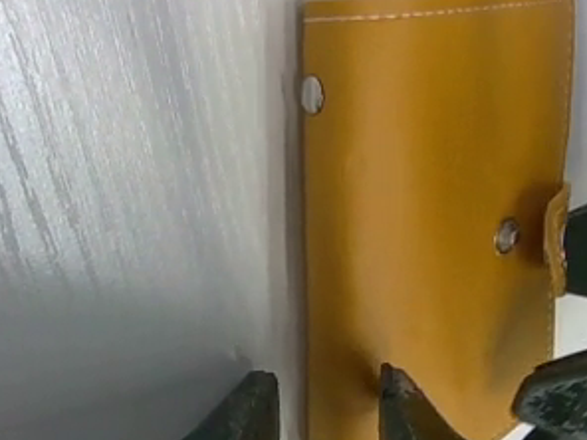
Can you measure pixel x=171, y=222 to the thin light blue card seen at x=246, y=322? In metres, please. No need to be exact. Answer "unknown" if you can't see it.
unknown
Locate the card holder with one point. Answer "unknown" if you can't see it.
x=439, y=209
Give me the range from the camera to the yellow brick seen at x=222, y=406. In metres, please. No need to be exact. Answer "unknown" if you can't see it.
unknown
Depth of pixel x=403, y=183 from the viewer? In metres, please. No need to be exact.
0.14
